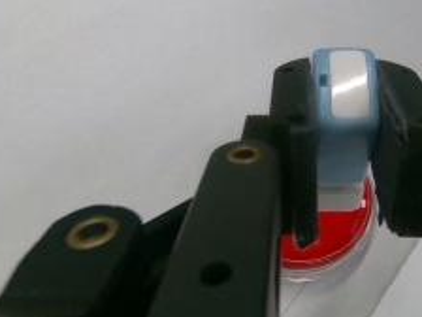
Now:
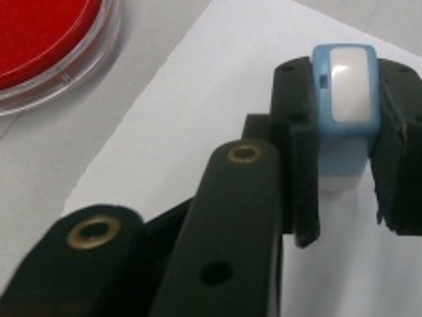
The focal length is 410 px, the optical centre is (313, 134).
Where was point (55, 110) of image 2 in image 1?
[330, 284]
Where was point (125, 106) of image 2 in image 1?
[377, 290]
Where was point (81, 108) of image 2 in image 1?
[348, 286]
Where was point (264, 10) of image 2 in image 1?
out of view
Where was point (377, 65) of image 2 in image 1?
on the gripper
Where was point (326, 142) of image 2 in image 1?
on the gripper
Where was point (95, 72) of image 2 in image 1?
[355, 259]
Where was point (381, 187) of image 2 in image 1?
on the gripper
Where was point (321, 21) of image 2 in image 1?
out of view
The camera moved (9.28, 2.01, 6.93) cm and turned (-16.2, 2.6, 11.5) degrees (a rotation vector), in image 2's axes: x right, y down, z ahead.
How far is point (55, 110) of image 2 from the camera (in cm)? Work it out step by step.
In image 1: (330, 284)
Lens distortion: small
With the camera's turn undone = (330, 284) rotated by (16.2, -2.6, -11.5) degrees = (328, 158)
Shift in x = 328 - 55 = 273 px
Pixels from centre = 328 - 313 = 15 px
Depth = (focal length * move right - pixels from centre * move ahead) / shift = (410 * 9.28 - 15 * 6.93) / 273 = (3804.8 - 103.95) / 273 = 3700.85 / 273 = 13.6 cm
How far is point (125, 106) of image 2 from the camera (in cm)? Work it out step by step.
In image 1: (377, 290)
Lens distortion: small
With the camera's turn undone = (377, 290) rotated by (16.2, -2.6, -11.5) degrees = (372, 155)
Shift in x = 372 - 125 = 247 px
Pixels from centre = 372 - 313 = 59 px
Depth = (focal length * move right - pixels from centre * move ahead) / shift = (410 * 9.28 - 59 * 6.93) / 247 = (3804.8 - 408.87) / 247 = 3395.93 / 247 = 13.7 cm
